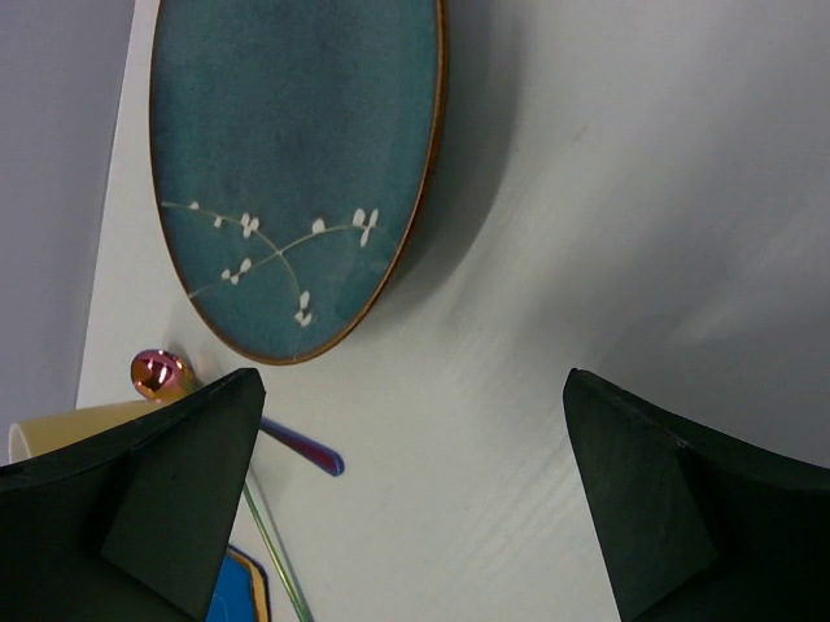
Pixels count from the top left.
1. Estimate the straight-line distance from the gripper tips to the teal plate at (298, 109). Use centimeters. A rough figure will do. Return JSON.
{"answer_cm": 14}
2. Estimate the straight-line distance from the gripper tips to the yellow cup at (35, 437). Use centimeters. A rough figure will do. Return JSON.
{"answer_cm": 23}
